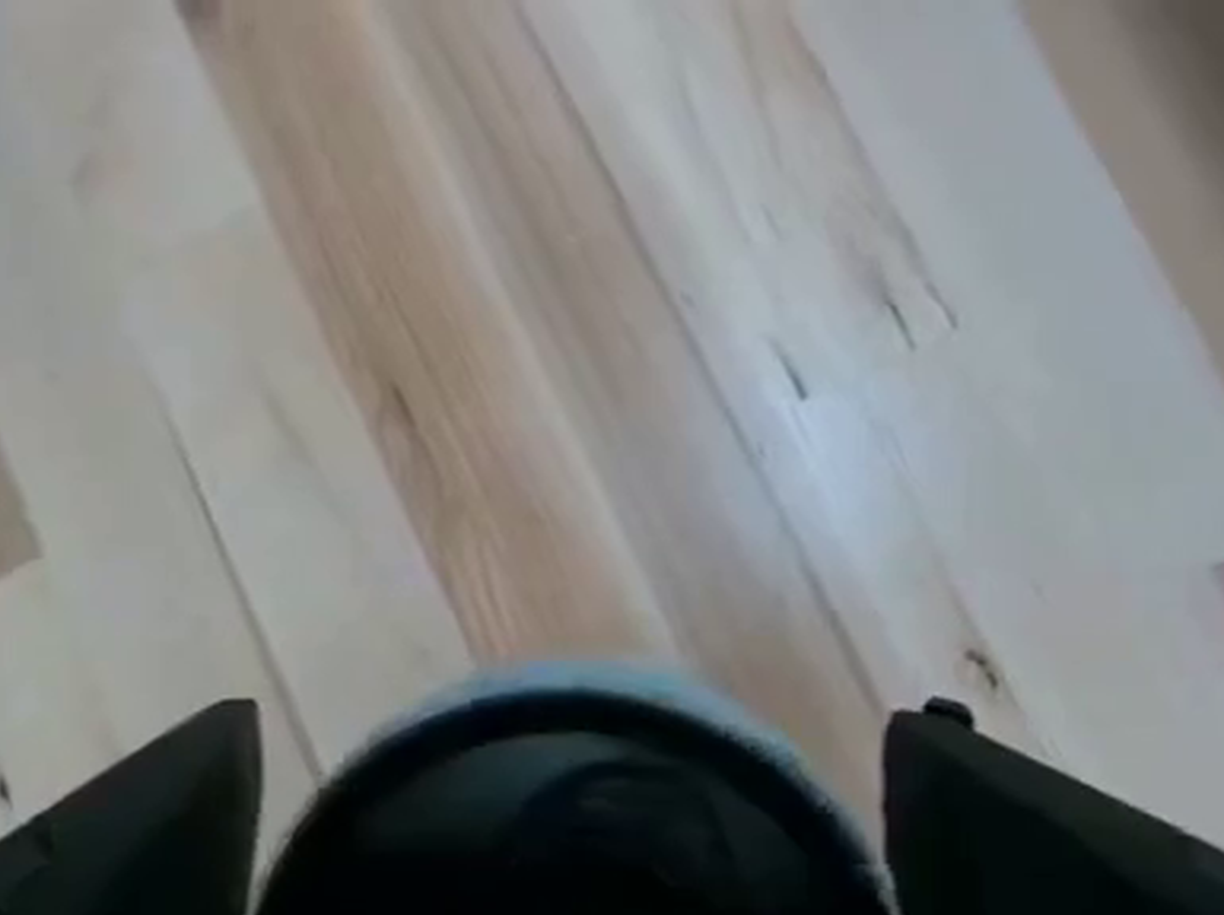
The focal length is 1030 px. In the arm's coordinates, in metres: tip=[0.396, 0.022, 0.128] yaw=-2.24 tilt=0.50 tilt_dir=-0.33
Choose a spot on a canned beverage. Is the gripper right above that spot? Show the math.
Canned beverage: pixel (573, 907)
Where the gripper would land: (585, 754)
Error right in the picture: about 0.000 m
Error up in the picture: about -0.014 m
Picture right, in the arm's axes = (cos(yaw), sin(yaw)) = (cos(-2.24), sin(-2.24)) = (-0.620, -0.784)
Picture up, in the arm's axes = (-sin(yaw), cos(yaw)) = (0.784, -0.620)
Move = error right * picture right + error up * picture up = 0.000 * (-0.620, -0.784) + (-0.014) * (0.784, -0.620) = (-0.011, 0.009) m
Target = tip + move = (0.396, 0.022) + (-0.011, 0.009) = (0.385, 0.031) m
Length of the move = sqrt((-0.011)^2 + 0.009^2) = 0.014 m
Lined up (within 0.02 m)? 0.014 < 0.02, so yes
